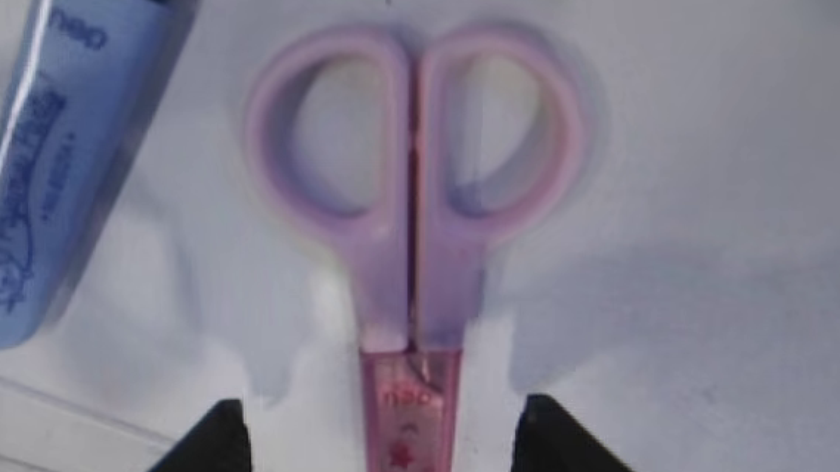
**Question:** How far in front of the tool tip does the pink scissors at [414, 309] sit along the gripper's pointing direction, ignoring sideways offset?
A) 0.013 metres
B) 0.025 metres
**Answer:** A)

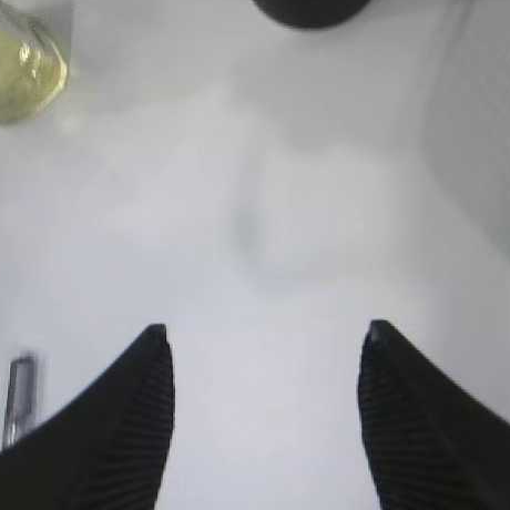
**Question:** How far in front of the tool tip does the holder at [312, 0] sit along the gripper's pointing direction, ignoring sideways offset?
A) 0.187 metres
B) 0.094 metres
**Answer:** A)

